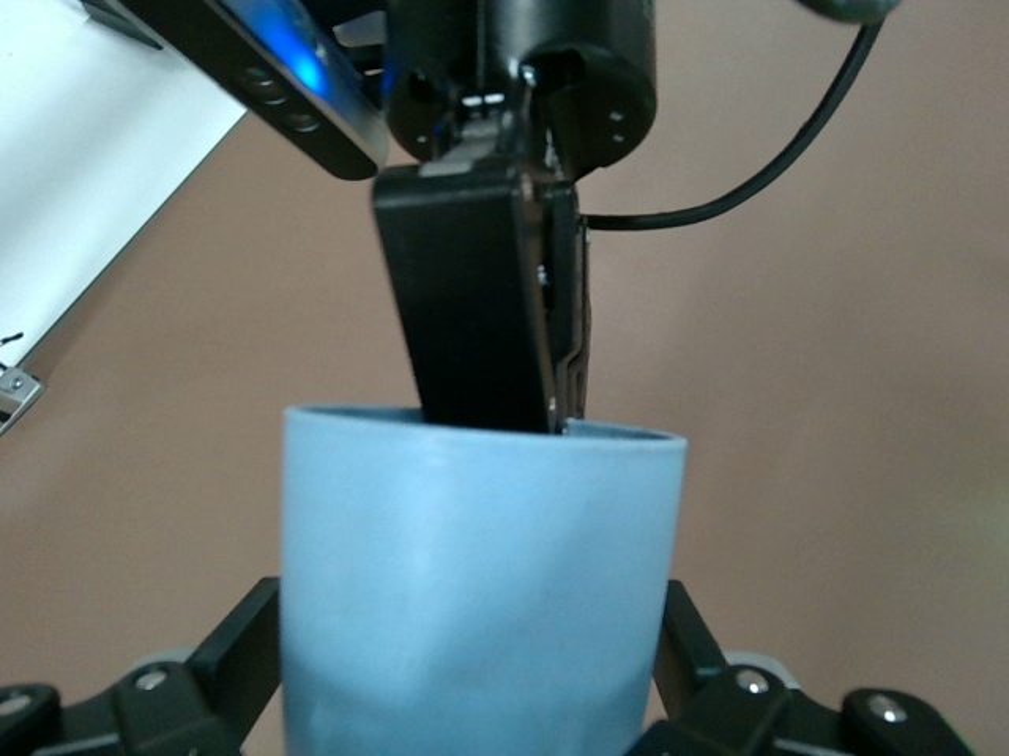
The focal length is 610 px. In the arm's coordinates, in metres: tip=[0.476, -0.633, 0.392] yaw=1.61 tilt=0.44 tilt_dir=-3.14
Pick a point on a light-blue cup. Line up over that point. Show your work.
Light-blue cup: at (475, 574)
Going straight down, the gripper lands at: (471, 615)
Offset right in the image ≈ 0.004 m
Offset up in the image ≈ 0.007 m
Image right, in the arm's axes = (cos(yaw), sin(yaw)) = (cos(1.61), sin(1.61)) = (-0.039, 0.999)
Image up, in the arm's axes = (-sin(yaw), cos(yaw)) = (-0.999, -0.039)
Move = offset right * image right + offset up * image up = 0.004 * (-0.039, 0.999) + 0.007 * (-0.999, -0.039) = (-0.007, 0.004) m
New position = tip + move = (0.476, -0.633) + (-0.007, 0.004) = (0.469, -0.629) m
Length of the move = sqrt((-0.007)^2 + 0.004^2) = 0.008 m
Lined up already (within 0.02 m)? 0.008 < 0.02, so yes
